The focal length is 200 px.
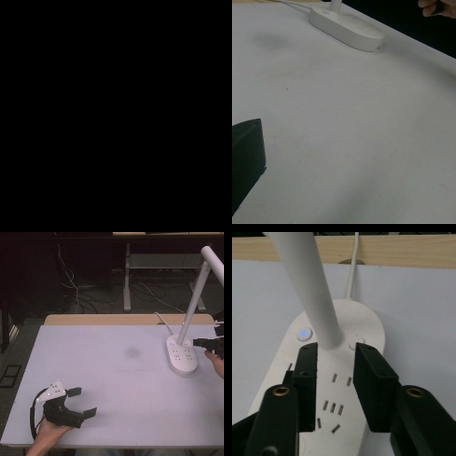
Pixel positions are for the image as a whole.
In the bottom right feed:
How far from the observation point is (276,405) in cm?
6.2

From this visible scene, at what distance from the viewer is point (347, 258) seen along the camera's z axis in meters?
0.319

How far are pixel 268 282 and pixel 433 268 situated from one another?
0.732 feet

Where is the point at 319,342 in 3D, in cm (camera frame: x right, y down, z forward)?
(-2.2, -0.1, 17.9)

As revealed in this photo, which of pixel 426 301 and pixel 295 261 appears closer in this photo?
pixel 295 261

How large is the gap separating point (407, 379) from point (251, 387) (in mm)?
160

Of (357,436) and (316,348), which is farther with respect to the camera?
(357,436)

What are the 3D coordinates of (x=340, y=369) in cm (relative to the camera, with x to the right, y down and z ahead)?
(-0.3, 2.2, 17.4)

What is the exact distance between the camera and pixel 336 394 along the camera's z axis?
16.3cm

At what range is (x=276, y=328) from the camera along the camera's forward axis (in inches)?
9.81

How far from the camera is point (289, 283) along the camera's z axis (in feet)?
0.947

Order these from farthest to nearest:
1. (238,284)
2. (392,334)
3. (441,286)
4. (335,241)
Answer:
(335,241) > (238,284) > (441,286) > (392,334)

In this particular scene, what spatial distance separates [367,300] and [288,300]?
0.106 meters

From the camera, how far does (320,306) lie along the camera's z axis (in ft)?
0.451

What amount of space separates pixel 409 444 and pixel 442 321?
0.593 ft

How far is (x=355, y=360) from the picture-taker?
0.115 m

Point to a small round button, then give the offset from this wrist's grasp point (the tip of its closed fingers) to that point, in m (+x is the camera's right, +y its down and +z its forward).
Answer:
[303, 334], offset (-0.033, -0.016, 0.086)

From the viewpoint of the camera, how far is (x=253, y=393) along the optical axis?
0.681ft
